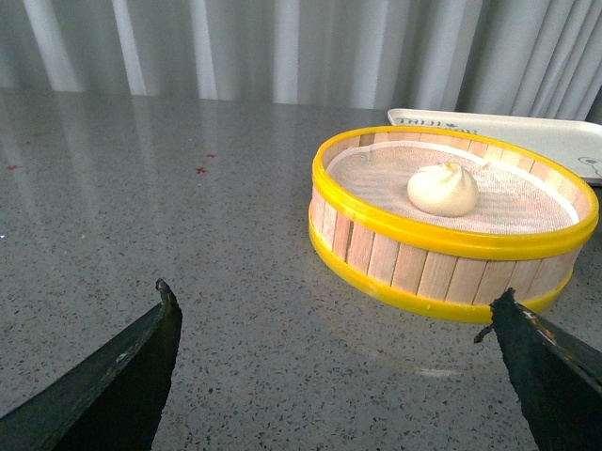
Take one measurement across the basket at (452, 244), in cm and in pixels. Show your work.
True size ~ 18.5 cm
Edge pixels: (312, 190), (576, 257)
Size in the image = sqrt((576 - 312)**2 + (257 - 190)**2) = 272 px
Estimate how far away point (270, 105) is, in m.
0.720
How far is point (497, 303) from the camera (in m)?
0.100
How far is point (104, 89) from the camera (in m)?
0.745
